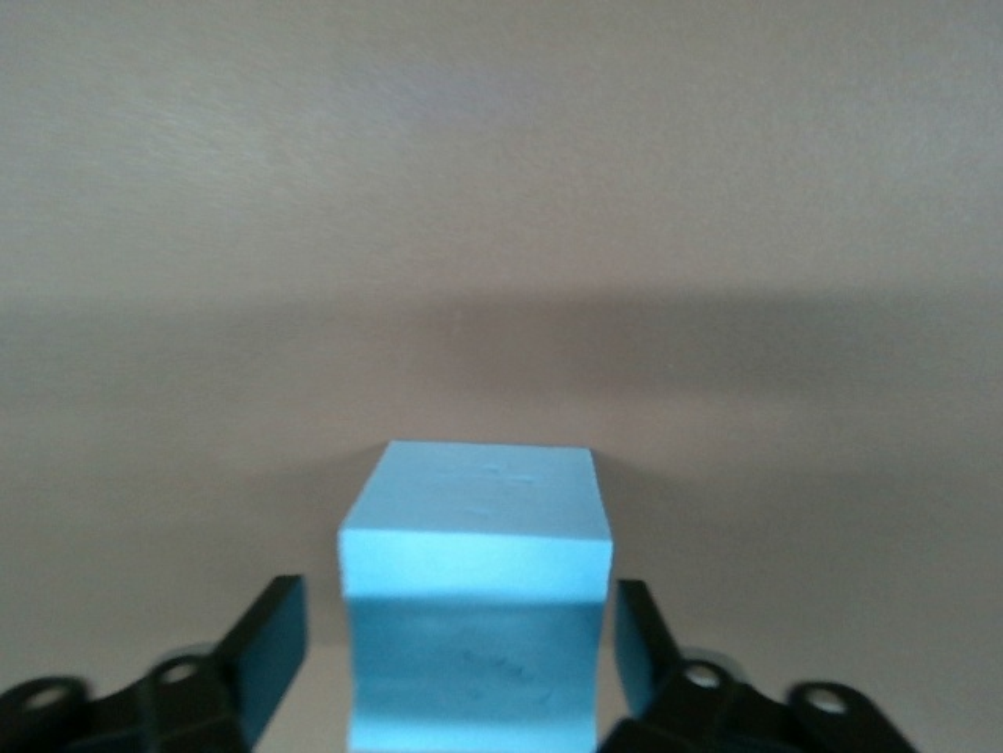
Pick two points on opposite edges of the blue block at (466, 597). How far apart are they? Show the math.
Actual size ≈ 6.0 cm
Edges: (343, 597), (607, 597)
Size in pixels = 607 - 343 = 264 px
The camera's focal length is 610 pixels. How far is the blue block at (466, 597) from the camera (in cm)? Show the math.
Depth = focal length · actual size / size in pixels = 610 · 6.0 / 264 = 13.9 cm
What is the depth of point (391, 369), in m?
0.183
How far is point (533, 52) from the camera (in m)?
0.162
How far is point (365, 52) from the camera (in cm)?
16.3
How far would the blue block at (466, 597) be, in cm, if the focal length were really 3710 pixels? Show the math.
Depth = focal length · actual size / size in pixels = 3710 · 6.0 / 264 = 84.3 cm
